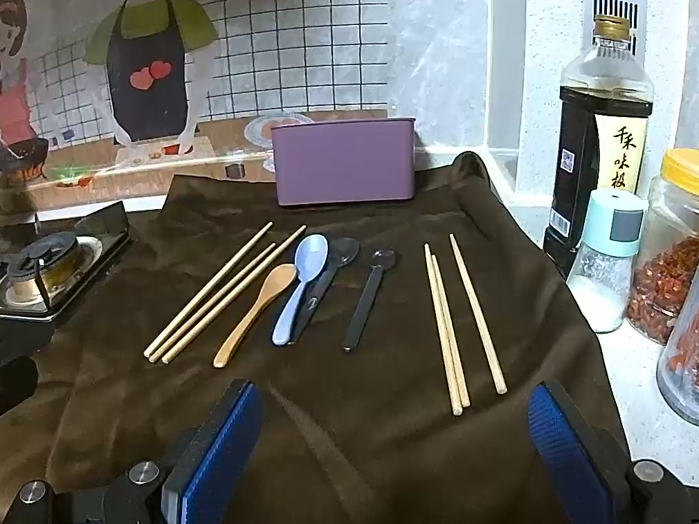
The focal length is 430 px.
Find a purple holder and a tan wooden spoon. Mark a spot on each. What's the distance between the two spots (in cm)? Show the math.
Purple holder: at (327, 163), depth: about 52.9 cm
Tan wooden spoon: at (284, 275), depth: about 41.4 cm
Offset across the image: about 14.4 cm
Depth offset = 52.9 - 41.4 = 11.5 cm
Total distance = sqrt(offset across the image^2 + depth offset^2) = sqrt(14.4^2 + 11.5^2) = 18.4 cm
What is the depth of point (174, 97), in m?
0.584
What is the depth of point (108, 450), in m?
0.229
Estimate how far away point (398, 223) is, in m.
0.501
